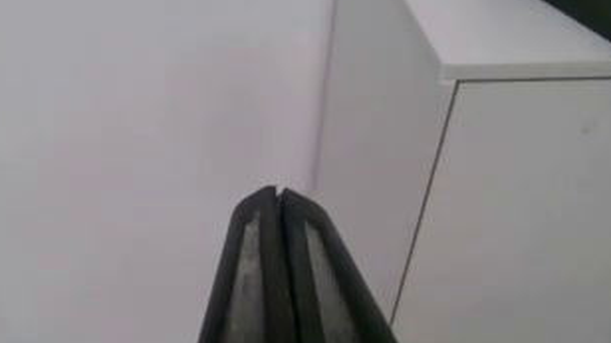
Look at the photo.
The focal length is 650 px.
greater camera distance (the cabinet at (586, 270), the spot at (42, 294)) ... the spot at (42, 294)
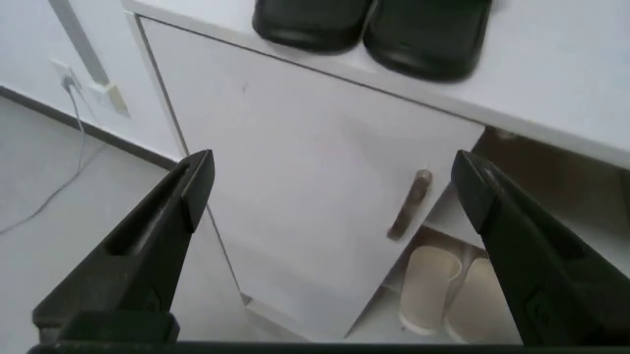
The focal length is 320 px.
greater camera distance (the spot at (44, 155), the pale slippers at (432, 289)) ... the spot at (44, 155)
